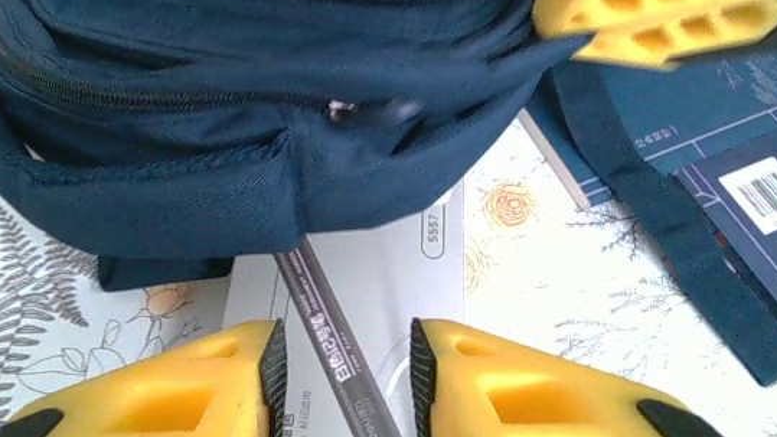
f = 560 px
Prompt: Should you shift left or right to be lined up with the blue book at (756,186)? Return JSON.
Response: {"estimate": "right"}

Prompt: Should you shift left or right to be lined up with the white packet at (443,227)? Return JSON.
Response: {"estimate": "right"}

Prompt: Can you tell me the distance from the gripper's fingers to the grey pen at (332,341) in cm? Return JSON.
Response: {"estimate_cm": 13.2}

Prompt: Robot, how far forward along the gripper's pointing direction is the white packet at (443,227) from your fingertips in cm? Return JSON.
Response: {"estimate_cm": 13.6}

